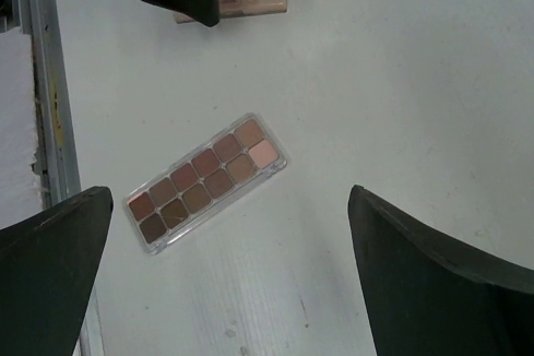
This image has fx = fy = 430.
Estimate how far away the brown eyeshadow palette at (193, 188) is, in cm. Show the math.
Real span ≈ 13.3 cm
Edge pixels: (136, 228), (272, 136)
Span in the image = √((272 − 136)² + (228 − 136)²) = 164 px
Depth = focal length × real span ÷ span in the image = 430 × 13.3 ÷ 164 = 34.9 cm
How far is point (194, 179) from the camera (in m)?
0.345
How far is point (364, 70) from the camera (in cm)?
34.1
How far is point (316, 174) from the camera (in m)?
0.326
